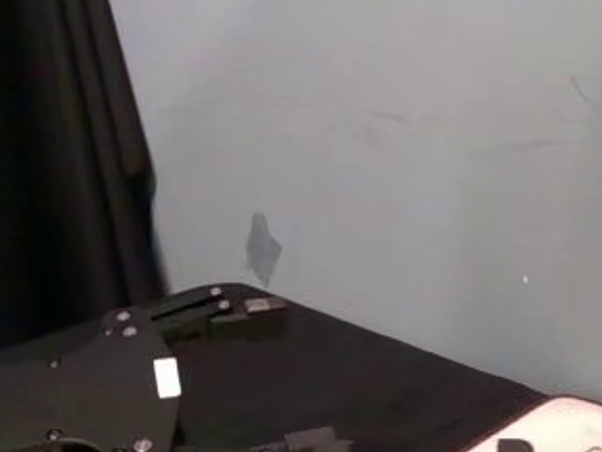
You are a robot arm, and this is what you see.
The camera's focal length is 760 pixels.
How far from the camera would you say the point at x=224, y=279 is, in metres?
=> 0.867 meters
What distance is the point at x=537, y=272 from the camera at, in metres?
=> 0.487 meters
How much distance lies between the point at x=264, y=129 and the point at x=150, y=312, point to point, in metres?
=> 0.409 meters
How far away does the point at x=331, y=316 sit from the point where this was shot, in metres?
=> 0.693 meters
